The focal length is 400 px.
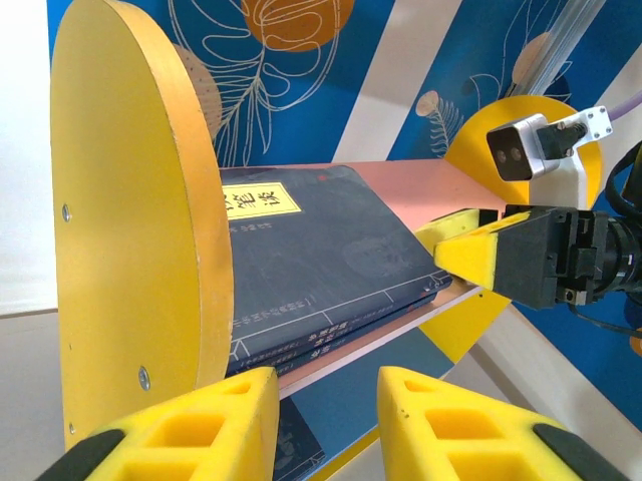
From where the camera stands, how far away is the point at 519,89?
81.1 centimetres

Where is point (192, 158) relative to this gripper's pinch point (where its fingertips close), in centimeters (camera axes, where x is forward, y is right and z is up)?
(2.5, -4.1, 5.9)

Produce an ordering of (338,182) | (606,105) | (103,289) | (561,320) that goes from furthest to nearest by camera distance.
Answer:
(561,320)
(606,105)
(338,182)
(103,289)

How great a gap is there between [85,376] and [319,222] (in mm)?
204

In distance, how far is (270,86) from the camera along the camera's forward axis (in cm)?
56.0

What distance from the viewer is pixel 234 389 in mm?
80

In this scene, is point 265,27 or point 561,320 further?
point 561,320

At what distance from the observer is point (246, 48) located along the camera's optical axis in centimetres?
50.9

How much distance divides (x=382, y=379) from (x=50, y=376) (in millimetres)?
629

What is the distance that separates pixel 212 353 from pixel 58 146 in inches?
7.02

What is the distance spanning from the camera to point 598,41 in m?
0.716

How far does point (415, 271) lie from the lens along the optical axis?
265 millimetres

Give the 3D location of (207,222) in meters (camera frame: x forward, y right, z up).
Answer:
(0.120, -0.035, 0.005)

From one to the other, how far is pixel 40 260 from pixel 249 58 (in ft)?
1.363

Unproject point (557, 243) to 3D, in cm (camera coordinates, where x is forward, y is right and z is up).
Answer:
(24.5, 14.7, -0.2)

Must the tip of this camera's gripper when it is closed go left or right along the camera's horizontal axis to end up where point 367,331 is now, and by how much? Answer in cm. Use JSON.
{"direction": "right", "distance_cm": 2.6}

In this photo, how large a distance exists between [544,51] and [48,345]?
39.76 inches

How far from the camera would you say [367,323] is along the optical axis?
9.08 inches

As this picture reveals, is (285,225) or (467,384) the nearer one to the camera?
(285,225)

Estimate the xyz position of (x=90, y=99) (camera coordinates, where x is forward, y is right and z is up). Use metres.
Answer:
(0.171, -0.101, 0.061)

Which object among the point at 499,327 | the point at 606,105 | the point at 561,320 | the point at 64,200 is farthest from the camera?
the point at 499,327

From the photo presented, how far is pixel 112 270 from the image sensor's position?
0.188 metres

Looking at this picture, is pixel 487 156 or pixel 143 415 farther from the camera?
pixel 487 156

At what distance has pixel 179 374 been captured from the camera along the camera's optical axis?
146mm

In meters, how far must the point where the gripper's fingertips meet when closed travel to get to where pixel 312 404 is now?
0.418

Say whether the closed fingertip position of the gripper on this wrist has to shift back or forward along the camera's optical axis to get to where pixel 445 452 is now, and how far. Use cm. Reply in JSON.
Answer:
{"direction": "back", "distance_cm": 3.7}

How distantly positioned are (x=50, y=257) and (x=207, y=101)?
0.324m
